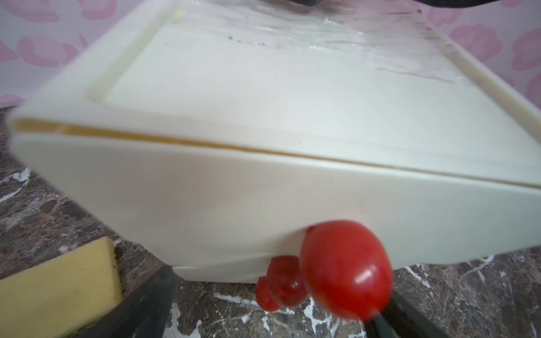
tool-frame move to the sponge located at (59,295) (centimetres): left: 19.2, down: 9.1, forward: 4.6
